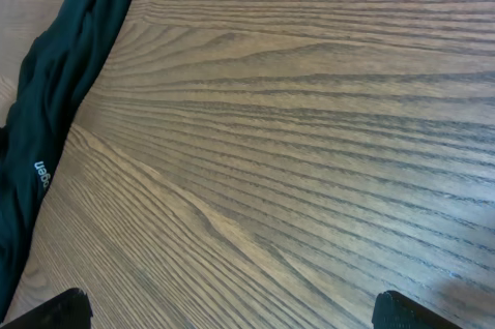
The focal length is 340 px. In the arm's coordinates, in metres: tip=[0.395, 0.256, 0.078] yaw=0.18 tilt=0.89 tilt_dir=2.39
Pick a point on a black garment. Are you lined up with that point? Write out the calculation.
Black garment: at (64, 60)
Where the gripper would land if it went straight down: (339, 292)
Gap right in the image ≈ -0.292 m
Gap up in the image ≈ 0.239 m
Image right, in the arm's axes = (cos(yaw), sin(yaw)) = (cos(0.18), sin(0.18)) = (0.984, 0.179)
Image up, in the arm's axes = (-sin(yaw), cos(yaw)) = (-0.179, 0.984)
Move = gap right × image right + gap up × image up = -0.292 × (0.984, 0.179) + 0.239 × (-0.179, 0.984) = (-0.330, 0.183) m
New position = tip + move = (0.395, 0.256) + (-0.330, 0.183) = (0.065, 0.439) m
Distance to move = √((-0.330)² + 0.183²) = 0.377 m
Lined up (within 0.02 m)? 0.377 ≥ 0.02, so no
